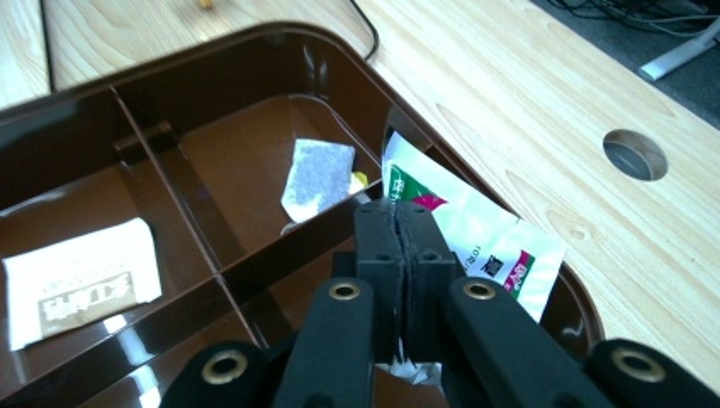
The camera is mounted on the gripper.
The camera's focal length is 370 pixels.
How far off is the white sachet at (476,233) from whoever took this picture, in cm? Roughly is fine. roughly 11 cm
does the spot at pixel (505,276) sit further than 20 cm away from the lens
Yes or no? no
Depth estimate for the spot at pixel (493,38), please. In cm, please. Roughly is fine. roughly 34 cm
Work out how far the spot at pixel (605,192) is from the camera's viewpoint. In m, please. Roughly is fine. roughly 0.26 m
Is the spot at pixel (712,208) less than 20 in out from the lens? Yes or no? yes
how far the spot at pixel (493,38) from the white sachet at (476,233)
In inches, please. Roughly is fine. roughly 11 in
